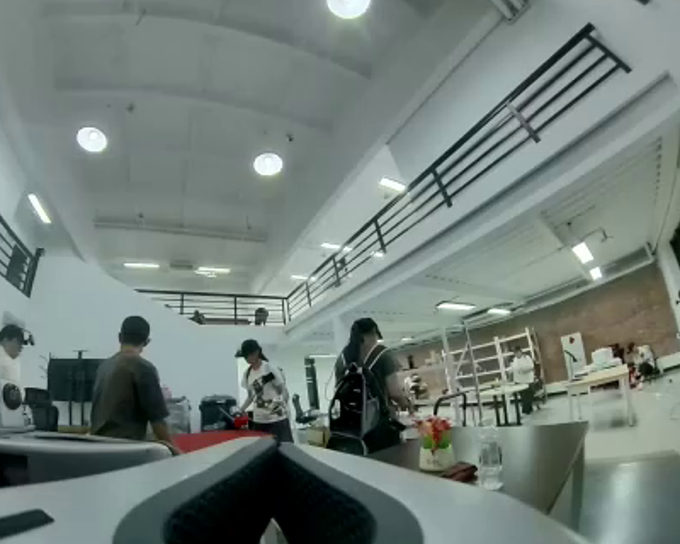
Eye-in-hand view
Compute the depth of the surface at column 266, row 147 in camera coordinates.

Depth: 189.2 inches.

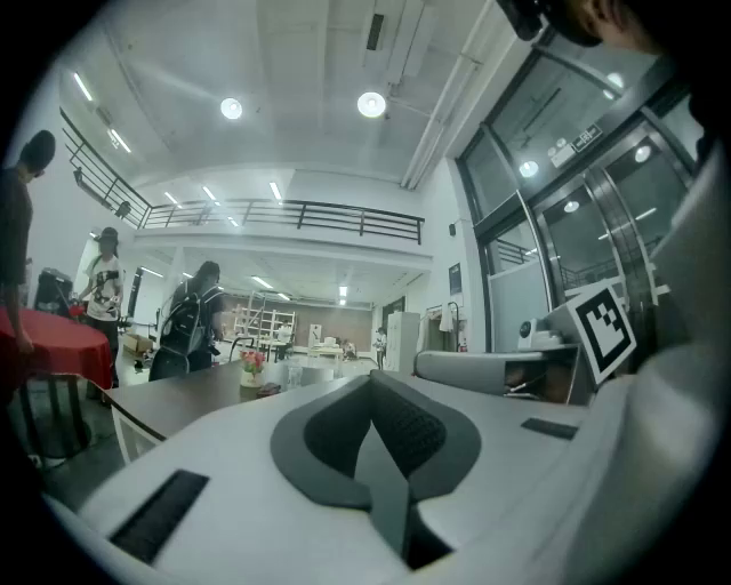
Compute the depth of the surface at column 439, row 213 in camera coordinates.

Depth: 123.0 inches.

